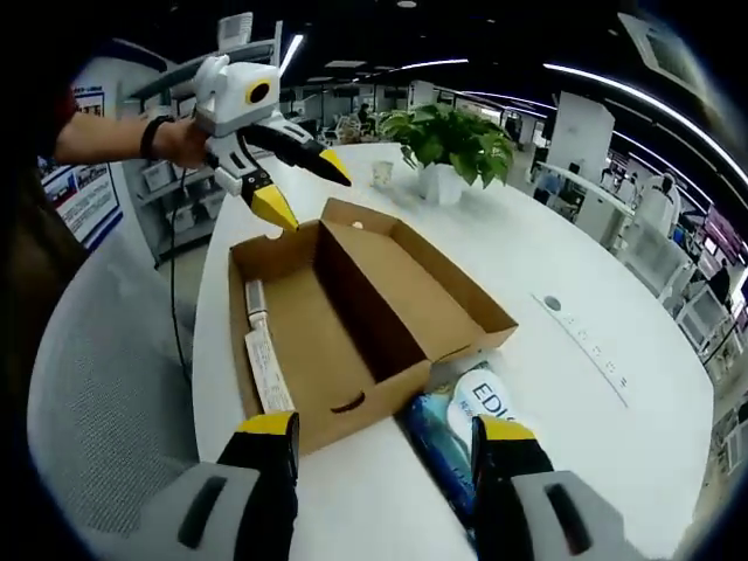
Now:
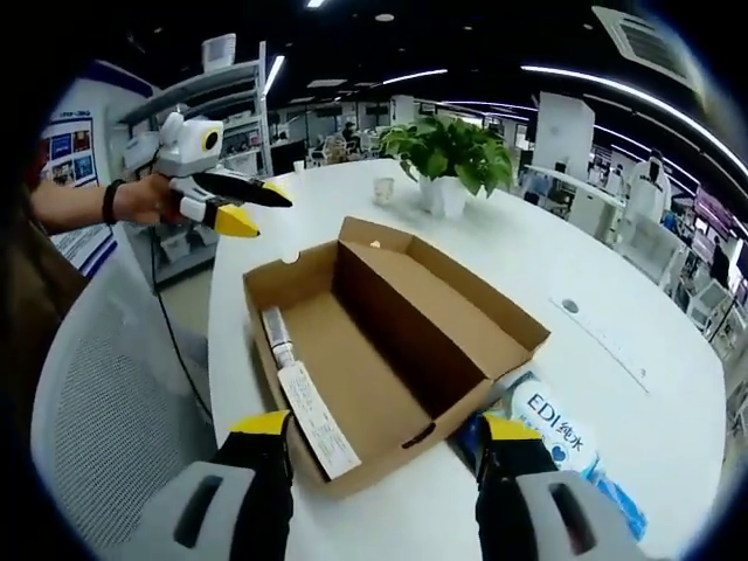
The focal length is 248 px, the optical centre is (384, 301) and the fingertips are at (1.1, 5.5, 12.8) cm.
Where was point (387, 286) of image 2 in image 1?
[353, 265]
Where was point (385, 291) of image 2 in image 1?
[352, 269]
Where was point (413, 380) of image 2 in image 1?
[370, 356]
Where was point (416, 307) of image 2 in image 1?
[374, 286]
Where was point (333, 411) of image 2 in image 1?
[285, 374]
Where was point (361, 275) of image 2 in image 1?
[335, 253]
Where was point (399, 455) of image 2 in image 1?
[338, 422]
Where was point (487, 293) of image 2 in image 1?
[458, 279]
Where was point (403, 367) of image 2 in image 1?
[364, 343]
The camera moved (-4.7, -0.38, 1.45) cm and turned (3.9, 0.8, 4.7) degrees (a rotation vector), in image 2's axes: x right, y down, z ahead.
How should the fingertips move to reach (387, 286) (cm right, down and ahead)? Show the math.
In image 1: (353, 265)
Lens distortion: small
With the camera's turn undone = (353, 265) rotated by (-3.9, -0.8, -4.7) degrees = (348, 285)
Parallax in x = 348 - 387 = -39 px
Pixels from centre = 348 - 384 = -36 px
Depth = (focal length · move right - pixels from centre · move ahead) / parallax = (248 · (-4.7) - (-36) · 1.45) / (-39) = (-1165.6 - (-52.2)) / (-39) = -1113.4 / (-39) = 28.5 cm
Right of the camera = (x - centre x) · depth / focal length = (387 - 384) · 28.5 / 248 = 0.3 cm
Down from the camera = (y - centre y) · depth / focal length = (286 - 301) · 28.5 / 248 = -1.7 cm
Offset = (right, down, depth) - fingertips = (0.3, -1.7, 28.5) - (1.1, 5.5, 12.8) = (-0.8, -7.2, 15.7) cm
Would closing now pinch that exact spot? no
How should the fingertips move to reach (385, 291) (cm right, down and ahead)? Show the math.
In image 1: (352, 269)
Lens distortion: small
With the camera's turn undone = (352, 269) rotated by (-3.9, -0.8, -4.7) degrees = (347, 289)
Parallax in x = 347 - 385 = -38 px
Pixels from centre = 347 - 384 = -37 px
Depth = (focal length · move right - pixels from centre · move ahead) / parallax = (248 · (-4.7) - (-37) · 1.45) / (-38) = (-1165.6 - (-53.65)) / (-38) = -1111.95 / (-38) = 29.3 cm
Right of the camera = (x - centre x) · depth / focal length = (385 - 384) · 29.3 / 248 = 0.1 cm
Down from the camera = (y - centre y) · depth / focal length = (291 - 301) · 29.3 / 248 = -1.2 cm
Offset = (right, down, depth) - fingertips = (0.1, -1.2, 29.3) - (1.1, 5.5, 12.8) = (-1.0, -6.7, 16.5) cm
Would closing now pinch that exact spot? no
